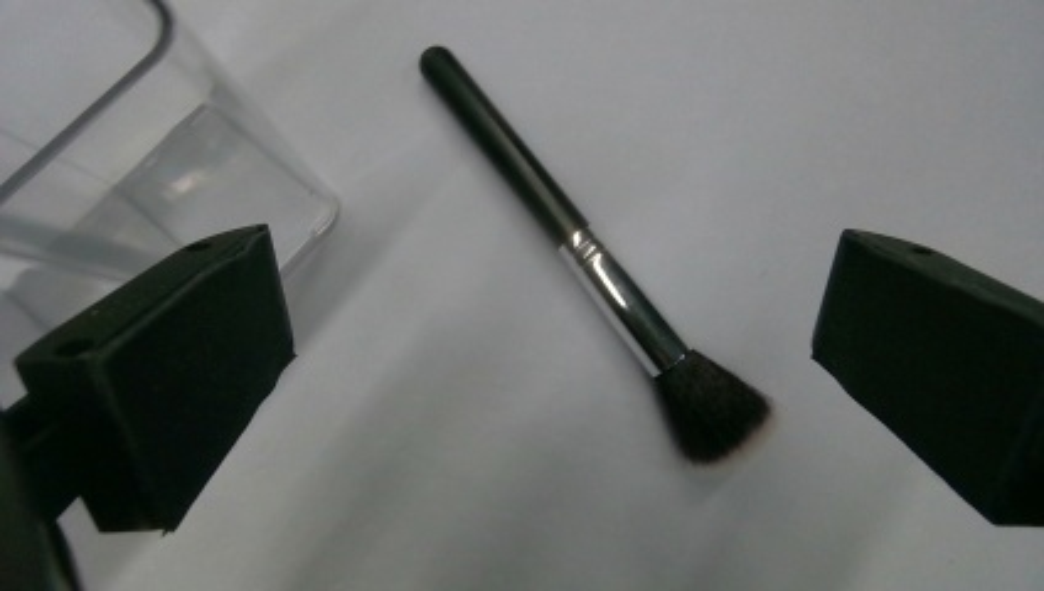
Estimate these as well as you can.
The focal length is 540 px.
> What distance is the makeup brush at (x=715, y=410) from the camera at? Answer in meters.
0.155
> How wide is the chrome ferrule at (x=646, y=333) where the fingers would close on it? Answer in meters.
0.013
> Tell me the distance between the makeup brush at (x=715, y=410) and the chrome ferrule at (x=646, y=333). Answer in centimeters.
3.0
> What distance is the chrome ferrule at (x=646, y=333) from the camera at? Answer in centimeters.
15.6
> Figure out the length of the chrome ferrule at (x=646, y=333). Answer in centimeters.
4.7
